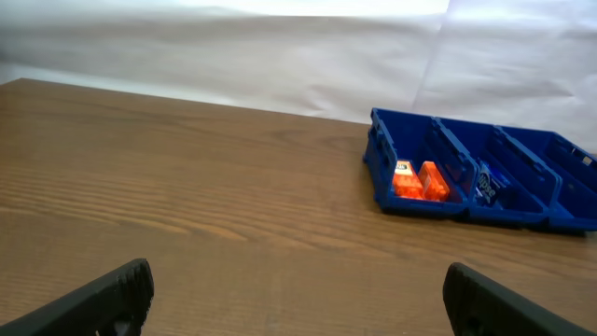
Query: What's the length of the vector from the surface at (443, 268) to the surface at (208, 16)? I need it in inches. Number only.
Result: 20.3
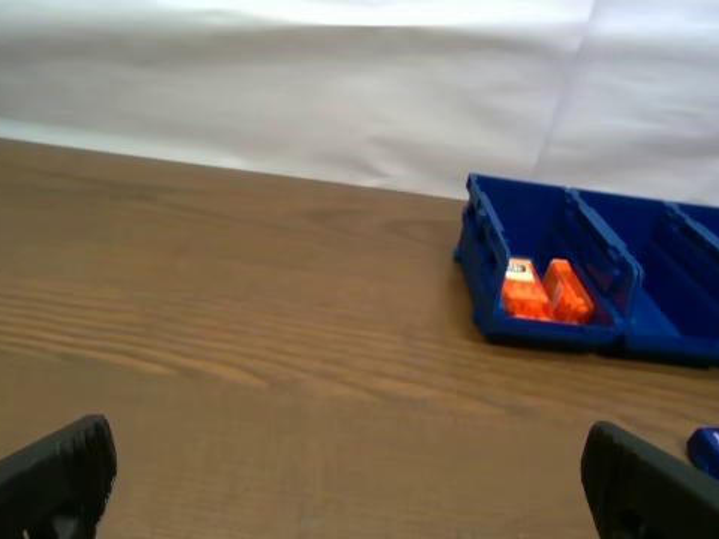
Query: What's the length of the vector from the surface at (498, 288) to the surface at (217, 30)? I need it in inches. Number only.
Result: 15.7
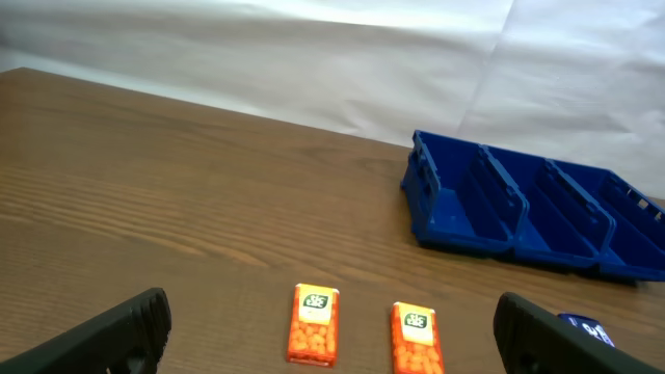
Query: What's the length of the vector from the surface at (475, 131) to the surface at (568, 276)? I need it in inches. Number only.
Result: 11.0
